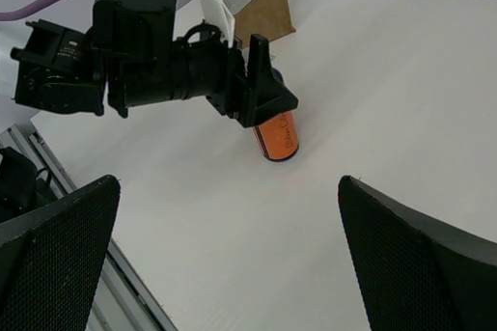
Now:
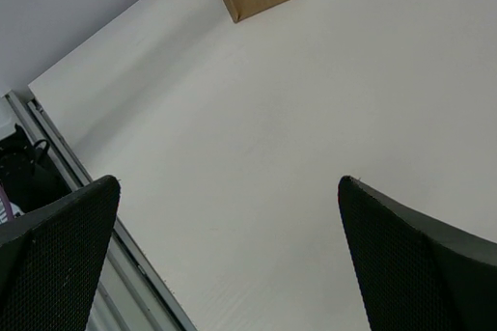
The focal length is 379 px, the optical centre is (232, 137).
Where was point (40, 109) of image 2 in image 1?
[41, 142]
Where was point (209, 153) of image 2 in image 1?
[205, 181]
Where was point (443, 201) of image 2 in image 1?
hidden
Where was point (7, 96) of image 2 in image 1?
[9, 129]
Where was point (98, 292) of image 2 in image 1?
[97, 317]
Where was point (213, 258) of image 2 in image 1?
[210, 281]
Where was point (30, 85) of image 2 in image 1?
[32, 119]
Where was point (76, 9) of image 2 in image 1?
hidden
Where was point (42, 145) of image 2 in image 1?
[44, 175]
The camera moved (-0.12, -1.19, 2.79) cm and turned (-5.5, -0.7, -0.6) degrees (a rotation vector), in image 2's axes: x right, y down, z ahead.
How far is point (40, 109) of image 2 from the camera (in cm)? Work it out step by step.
Same point in image 1: (41, 142)
Lens distortion: small
Without the rotation = (41, 142) rotated by (5.5, 0.7, 0.6) degrees = (46, 104)
Parallax in x = 46 - 40 = 6 px, too small to triangulate
Depth by eye ≈ 73.8 cm
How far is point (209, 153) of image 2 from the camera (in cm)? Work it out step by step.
Same point in image 1: (205, 181)
Lens distortion: small
Without the rotation = (205, 181) rotated by (5.5, 0.7, 0.6) degrees = (210, 144)
Parallax in y = 144 - 153 = -9 px, too small to triangulate
Depth by eye ≈ 53.0 cm
